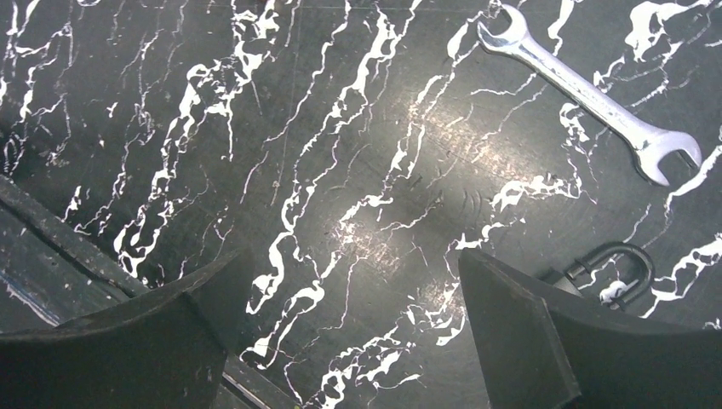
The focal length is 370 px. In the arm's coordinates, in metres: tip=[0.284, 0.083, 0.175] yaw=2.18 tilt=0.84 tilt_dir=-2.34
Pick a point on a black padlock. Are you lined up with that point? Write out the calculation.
Black padlock: at (640, 255)
Going straight down, the gripper lands at: (397, 220)
Offset right in the picture ≈ 0.178 m
Offset up in the picture ≈ -0.022 m
Picture right, in the arm's axes = (cos(yaw), sin(yaw)) = (cos(2.18), sin(2.18)) = (-0.572, 0.820)
Picture up, in the arm's axes = (-sin(yaw), cos(yaw)) = (-0.820, -0.572)
Move = offset right · picture right + offset up · picture up = 0.178 · (-0.572, 0.820) + (-0.022) · (-0.820, -0.572) = (-0.084, 0.159) m
Goal = tip + move = (0.284, 0.083) + (-0.084, 0.159) = (0.200, 0.242) m
Distance to move = √((-0.084)² + 0.159²) = 0.180 m
Lined up (within 0.02 m)? 0.180 ≥ 0.02, so no
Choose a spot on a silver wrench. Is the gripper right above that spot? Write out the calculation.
Silver wrench: at (653, 141)
Going straight down, the gripper lands at: (397, 220)
Offset right in the picture ≈ 0.184 m
Offset up in the picture ≈ 0.061 m
Picture right, in the arm's axes = (cos(yaw), sin(yaw)) = (cos(2.18), sin(2.18)) = (-0.572, 0.820)
Picture up, in the arm's axes = (-sin(yaw), cos(yaw)) = (-0.820, -0.572)
Move = offset right · picture right + offset up · picture up = 0.184 · (-0.572, 0.820) + 0.061 · (-0.820, -0.572) = (-0.155, 0.116) m
Goal = tip + move = (0.284, 0.083) + (-0.155, 0.116) = (0.129, 0.199) m
Distance to move = √((-0.155)² + 0.116²) = 0.194 m
Lined up (within 0.02 m)? 0.194 ≥ 0.02, so no
